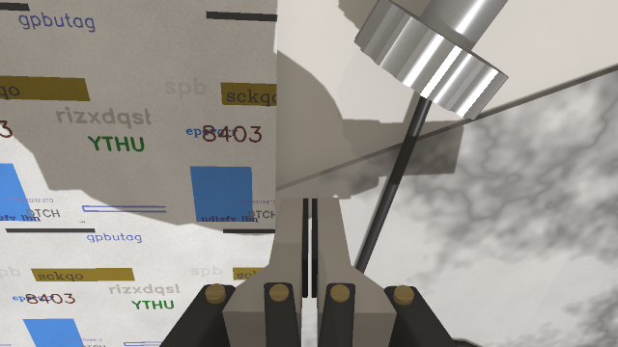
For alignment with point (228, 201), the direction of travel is left.
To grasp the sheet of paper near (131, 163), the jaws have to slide left.
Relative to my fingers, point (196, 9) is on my left.
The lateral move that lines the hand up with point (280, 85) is 0.01 m left.
